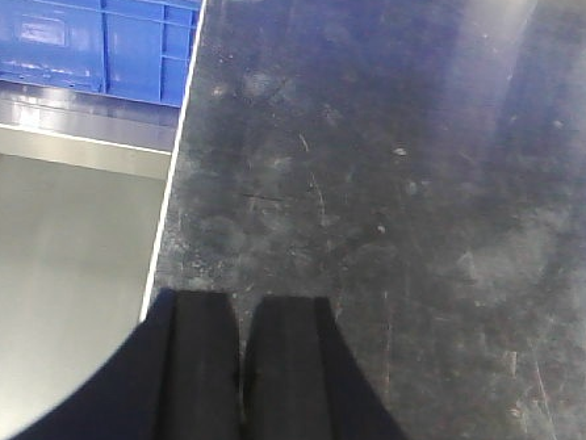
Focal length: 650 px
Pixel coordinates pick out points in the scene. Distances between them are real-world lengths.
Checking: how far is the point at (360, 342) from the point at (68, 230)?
97.3 cm
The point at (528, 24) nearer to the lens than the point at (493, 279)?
No
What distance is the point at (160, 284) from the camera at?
22.9 cm
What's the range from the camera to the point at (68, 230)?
111.2 cm
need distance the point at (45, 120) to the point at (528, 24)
54.6 cm
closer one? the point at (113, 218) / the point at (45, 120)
The point at (45, 120)
